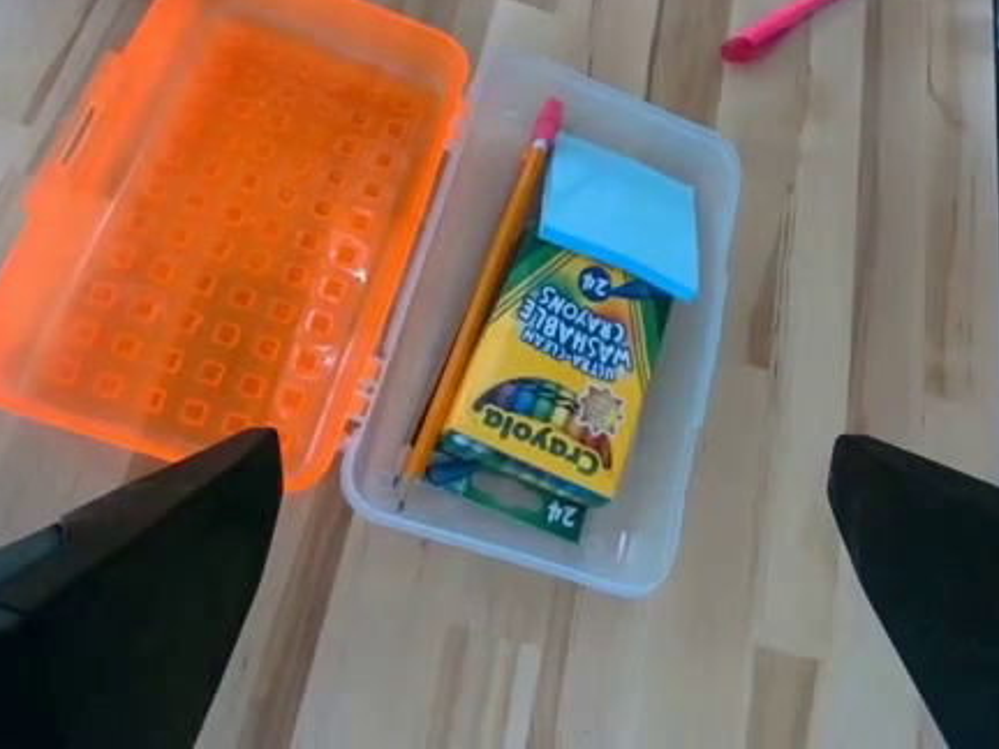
[request] Which is closest to the pincers, the pencil at (x=553, y=112) or the yellow-green crayon pack at (x=549, y=403)? Answer in a sentence.
[reply] The jaws are nearer to one of the pencil at (x=553, y=112) and the yellow-green crayon pack at (x=549, y=403), namely the yellow-green crayon pack.
